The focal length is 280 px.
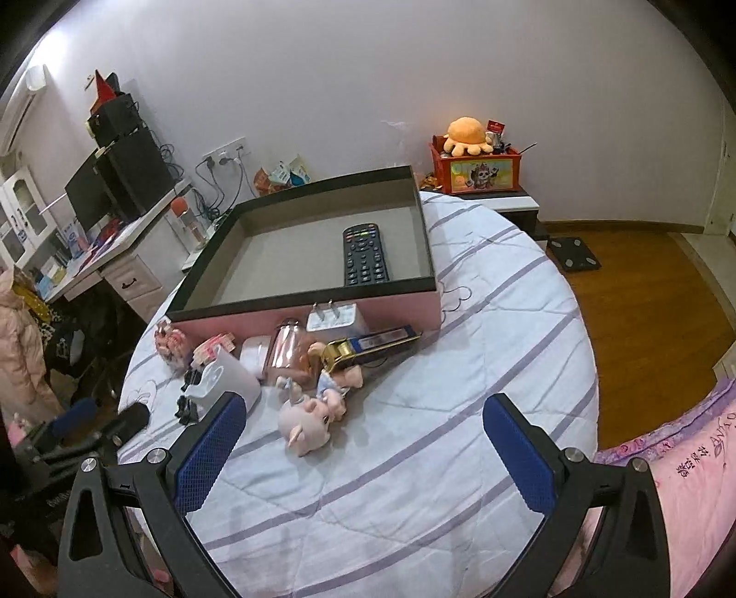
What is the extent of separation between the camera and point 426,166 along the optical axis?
109.7 cm

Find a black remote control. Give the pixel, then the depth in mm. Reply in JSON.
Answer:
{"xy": [364, 255], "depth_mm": 297}

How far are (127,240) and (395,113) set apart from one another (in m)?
1.153

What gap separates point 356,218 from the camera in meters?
0.385

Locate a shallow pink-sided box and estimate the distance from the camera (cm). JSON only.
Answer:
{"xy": [399, 310], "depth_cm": 22.6}

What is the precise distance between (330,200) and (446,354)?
11.41 inches

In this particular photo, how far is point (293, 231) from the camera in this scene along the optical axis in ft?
1.325

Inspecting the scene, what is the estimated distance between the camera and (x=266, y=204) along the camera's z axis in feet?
1.327

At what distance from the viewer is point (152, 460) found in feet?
0.192

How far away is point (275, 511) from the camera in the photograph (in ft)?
0.540

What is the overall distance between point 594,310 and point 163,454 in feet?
4.601

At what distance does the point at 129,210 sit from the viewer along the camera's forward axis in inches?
33.50

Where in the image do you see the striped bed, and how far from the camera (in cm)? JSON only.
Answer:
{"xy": [460, 414], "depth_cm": 18.6}

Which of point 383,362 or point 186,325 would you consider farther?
point 186,325

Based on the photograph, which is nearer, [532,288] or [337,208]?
[532,288]

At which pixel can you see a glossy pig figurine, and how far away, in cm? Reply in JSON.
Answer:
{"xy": [309, 421], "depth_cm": 17.7}

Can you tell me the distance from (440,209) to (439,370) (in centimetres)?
24.1

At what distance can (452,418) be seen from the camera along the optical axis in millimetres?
186

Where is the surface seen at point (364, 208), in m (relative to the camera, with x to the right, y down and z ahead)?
(0.002, -0.156, 0.394)

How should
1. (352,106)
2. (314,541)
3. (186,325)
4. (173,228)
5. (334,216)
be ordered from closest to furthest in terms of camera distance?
(314,541), (186,325), (334,216), (352,106), (173,228)

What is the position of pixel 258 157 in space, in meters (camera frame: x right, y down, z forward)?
(-0.467, -0.711, 1.070)
